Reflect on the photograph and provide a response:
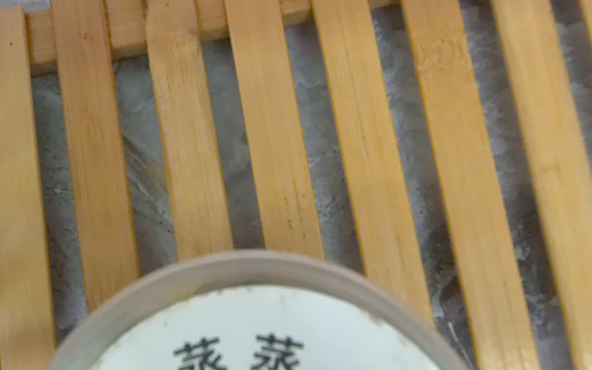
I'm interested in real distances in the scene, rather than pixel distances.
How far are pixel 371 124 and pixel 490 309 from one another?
2.64 inches

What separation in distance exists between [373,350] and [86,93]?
13.6cm

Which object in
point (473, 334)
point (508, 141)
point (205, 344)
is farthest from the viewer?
point (508, 141)

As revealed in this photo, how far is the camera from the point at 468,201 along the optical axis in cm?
16.5

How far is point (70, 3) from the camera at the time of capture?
0.173m

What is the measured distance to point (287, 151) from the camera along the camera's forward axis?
0.166m

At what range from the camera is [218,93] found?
0.619 feet

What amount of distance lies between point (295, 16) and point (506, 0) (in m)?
0.072

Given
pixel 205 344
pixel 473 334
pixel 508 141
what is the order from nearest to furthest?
1. pixel 205 344
2. pixel 473 334
3. pixel 508 141

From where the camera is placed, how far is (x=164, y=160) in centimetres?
16.6

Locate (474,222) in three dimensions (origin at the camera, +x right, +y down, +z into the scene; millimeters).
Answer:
(57, 12, 164)

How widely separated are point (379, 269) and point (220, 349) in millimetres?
95

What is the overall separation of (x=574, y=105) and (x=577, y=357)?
7.6 cm

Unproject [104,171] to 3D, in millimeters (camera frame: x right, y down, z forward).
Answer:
(-66, -4, 164)

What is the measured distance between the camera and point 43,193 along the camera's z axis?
16.5 centimetres

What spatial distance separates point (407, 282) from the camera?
6.34 inches

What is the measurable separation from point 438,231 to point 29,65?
6.28 inches

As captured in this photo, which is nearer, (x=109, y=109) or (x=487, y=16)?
(x=109, y=109)

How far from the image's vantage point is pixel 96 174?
163mm

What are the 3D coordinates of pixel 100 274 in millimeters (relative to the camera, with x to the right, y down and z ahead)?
(-65, 28, 157)

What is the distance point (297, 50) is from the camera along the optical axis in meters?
0.192

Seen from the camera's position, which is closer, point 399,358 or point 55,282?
point 399,358

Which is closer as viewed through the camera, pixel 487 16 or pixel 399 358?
pixel 399 358
